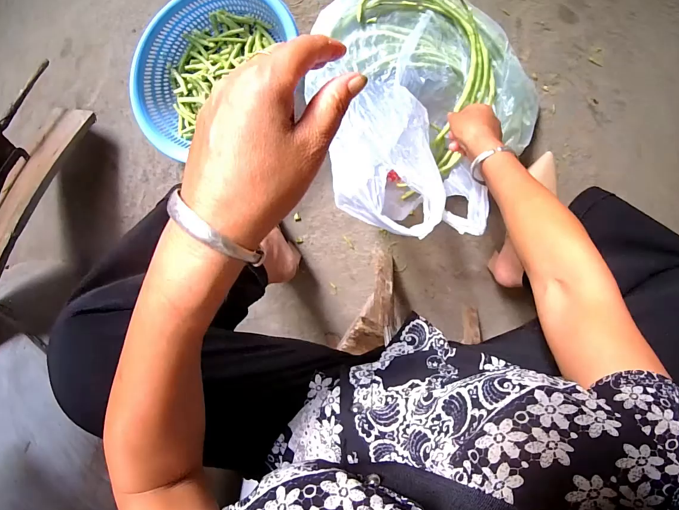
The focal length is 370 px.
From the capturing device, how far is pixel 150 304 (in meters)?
0.164

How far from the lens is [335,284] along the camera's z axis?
2.217 feet

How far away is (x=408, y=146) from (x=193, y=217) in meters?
0.331

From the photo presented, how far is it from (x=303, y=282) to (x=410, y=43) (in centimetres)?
44.4

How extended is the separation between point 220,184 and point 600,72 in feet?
2.259

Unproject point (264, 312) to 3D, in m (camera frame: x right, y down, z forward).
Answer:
(-0.150, 0.111, 0.707)

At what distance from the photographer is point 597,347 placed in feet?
0.654

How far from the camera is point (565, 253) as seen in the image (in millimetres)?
260

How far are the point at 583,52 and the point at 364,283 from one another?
594 millimetres

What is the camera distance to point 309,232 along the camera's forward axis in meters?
0.639

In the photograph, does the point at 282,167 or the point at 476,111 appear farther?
the point at 476,111

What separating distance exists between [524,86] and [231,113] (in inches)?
18.97

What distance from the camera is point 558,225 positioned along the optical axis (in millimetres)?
274

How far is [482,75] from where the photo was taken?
1.522 ft

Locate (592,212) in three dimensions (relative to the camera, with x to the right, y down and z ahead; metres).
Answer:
(0.331, -0.061, 0.401)

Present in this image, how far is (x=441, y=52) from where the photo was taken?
1.505 feet

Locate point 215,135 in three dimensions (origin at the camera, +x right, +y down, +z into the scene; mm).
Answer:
(-57, -53, 153)

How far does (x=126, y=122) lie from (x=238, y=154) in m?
0.594

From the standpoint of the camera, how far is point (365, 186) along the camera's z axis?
0.415 meters

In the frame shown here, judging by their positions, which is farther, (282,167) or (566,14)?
(566,14)
